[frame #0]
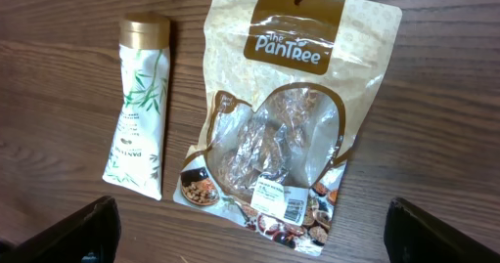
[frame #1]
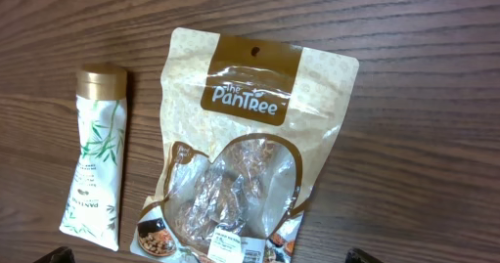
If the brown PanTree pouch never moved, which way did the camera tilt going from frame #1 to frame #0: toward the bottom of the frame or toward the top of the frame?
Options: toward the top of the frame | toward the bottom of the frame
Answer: toward the bottom of the frame
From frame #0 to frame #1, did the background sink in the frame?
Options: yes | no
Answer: yes
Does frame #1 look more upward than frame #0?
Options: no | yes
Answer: yes
